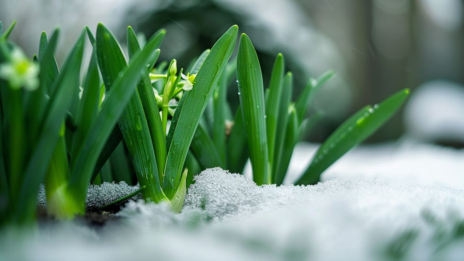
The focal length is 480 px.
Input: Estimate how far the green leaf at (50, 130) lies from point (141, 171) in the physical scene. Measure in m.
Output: 0.100
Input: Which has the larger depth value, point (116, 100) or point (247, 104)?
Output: point (247, 104)
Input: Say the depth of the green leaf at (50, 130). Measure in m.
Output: 0.326
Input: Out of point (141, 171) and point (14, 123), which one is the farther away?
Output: point (141, 171)
